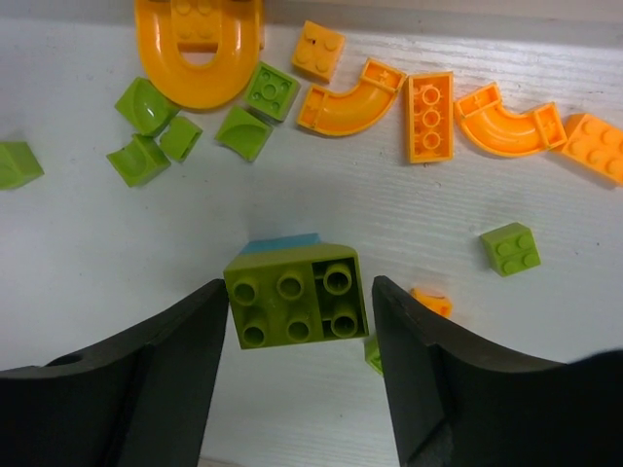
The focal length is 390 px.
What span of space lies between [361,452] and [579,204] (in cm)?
15.4

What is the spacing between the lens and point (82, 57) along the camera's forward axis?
0.515 feet

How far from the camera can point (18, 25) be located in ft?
0.512

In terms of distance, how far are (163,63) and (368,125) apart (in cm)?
8.3

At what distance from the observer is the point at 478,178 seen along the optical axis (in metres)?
0.156

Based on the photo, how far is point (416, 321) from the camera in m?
0.098

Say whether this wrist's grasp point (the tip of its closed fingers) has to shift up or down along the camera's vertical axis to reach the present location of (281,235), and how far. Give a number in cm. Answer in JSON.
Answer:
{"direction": "up", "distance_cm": 1.9}

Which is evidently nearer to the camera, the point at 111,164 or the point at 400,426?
the point at 400,426

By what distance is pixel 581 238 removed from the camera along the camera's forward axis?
0.520 feet

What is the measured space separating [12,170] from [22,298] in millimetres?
65

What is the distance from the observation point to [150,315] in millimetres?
184

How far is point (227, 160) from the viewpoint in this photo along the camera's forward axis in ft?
0.534

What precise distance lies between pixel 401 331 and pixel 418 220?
7.0cm

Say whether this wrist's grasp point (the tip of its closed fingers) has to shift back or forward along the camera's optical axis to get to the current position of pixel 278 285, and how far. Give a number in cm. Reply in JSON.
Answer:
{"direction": "back", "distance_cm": 2.0}

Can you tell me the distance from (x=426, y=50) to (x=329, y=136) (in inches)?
1.93

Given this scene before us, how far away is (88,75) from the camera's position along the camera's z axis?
0.159 m

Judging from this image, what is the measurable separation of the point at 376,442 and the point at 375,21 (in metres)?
0.191

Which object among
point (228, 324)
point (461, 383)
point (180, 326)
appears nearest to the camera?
point (461, 383)

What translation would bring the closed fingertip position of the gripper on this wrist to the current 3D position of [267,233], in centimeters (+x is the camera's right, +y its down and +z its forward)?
(-1.5, -2.1, 2.0)

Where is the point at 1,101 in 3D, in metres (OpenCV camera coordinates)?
(-0.135, -0.058, 0.164)

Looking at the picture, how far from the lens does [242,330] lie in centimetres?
13.6

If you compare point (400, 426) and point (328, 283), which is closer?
point (400, 426)

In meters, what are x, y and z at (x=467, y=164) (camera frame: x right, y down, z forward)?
(0.062, -0.029, 0.155)

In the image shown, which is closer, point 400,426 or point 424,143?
point 400,426

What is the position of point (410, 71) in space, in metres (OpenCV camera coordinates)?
(0.038, -0.064, 0.148)

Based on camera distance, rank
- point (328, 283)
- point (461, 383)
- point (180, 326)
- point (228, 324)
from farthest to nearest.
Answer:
1. point (228, 324)
2. point (328, 283)
3. point (180, 326)
4. point (461, 383)

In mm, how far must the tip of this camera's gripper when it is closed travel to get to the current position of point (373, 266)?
38
